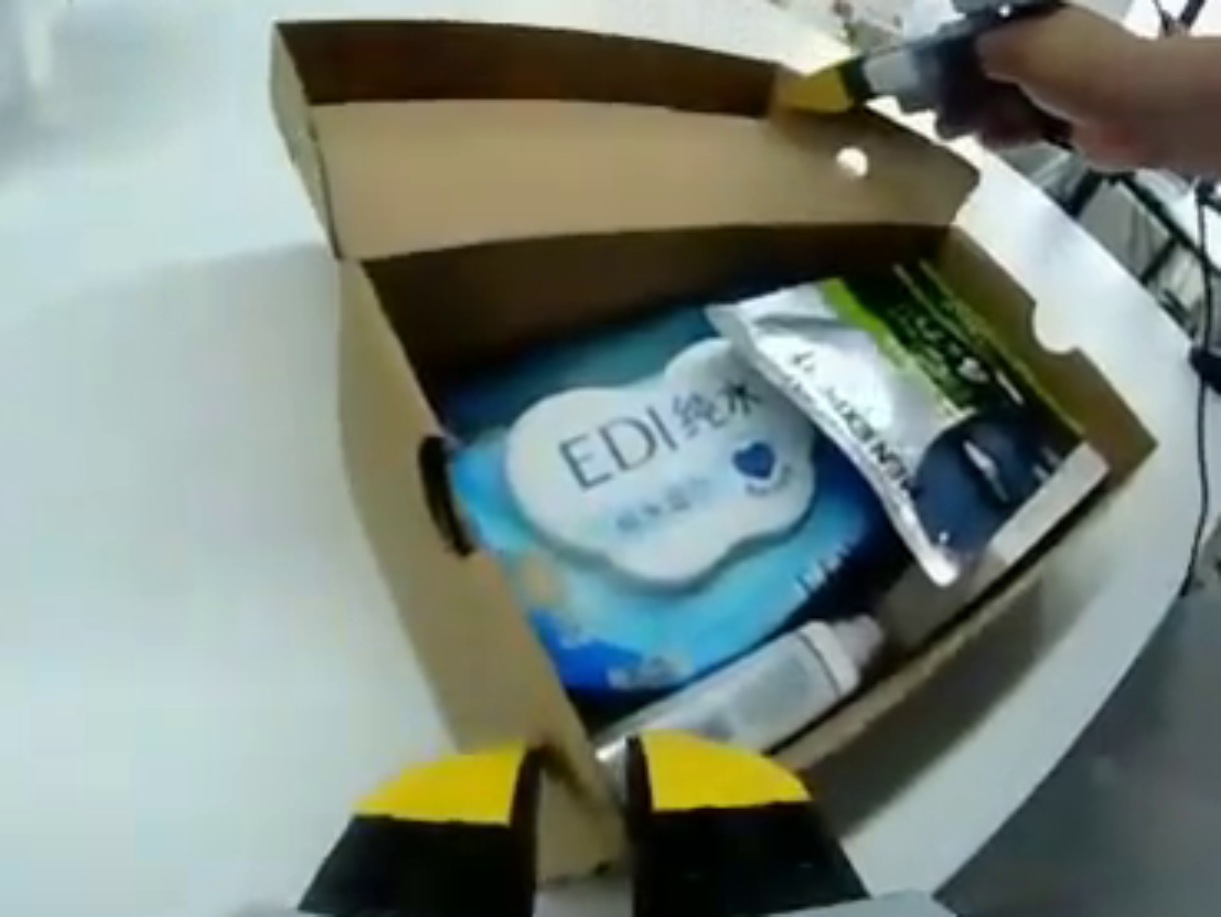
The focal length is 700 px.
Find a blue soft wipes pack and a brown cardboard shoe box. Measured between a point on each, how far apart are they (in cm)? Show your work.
Blue soft wipes pack: pixel (666, 511), depth ≈ 21.4 cm
Brown cardboard shoe box: pixel (517, 187), depth ≈ 22.4 cm
Offset in the image plane ≈ 11.7 cm
Depth offset = 22.4 − 21.4 = 1.0 cm
Total distance = √(offset in the image plane² + depth offset²) = √(11.7² + 1.0²) = 11.7 cm
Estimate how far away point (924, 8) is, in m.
3.81
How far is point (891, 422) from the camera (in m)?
0.22
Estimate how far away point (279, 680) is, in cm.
18.4
